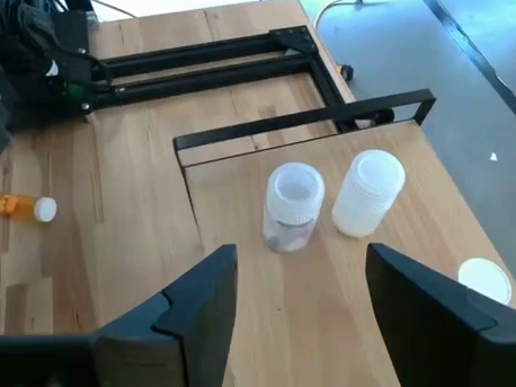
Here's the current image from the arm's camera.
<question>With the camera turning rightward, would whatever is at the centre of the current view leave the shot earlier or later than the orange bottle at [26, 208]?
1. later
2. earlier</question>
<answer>1</answer>
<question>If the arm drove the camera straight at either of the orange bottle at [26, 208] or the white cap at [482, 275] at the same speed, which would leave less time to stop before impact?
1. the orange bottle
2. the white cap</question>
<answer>2</answer>
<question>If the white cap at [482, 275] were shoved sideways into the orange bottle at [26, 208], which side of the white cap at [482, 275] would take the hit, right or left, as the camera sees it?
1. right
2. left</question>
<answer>2</answer>
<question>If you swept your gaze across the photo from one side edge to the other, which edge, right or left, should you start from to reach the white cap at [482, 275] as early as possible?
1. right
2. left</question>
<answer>1</answer>
